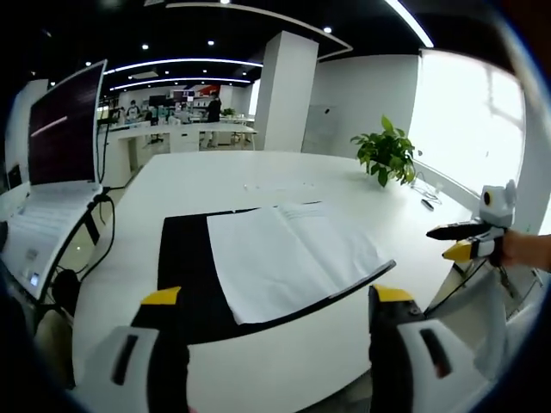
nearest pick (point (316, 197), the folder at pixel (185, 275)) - The folder at pixel (185, 275)
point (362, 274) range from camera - 0.31 m
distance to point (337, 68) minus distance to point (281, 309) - 2.53 m
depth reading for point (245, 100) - 6.35 m
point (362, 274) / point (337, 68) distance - 4.01 m
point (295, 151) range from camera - 3.17 m
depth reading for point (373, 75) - 2.13 m
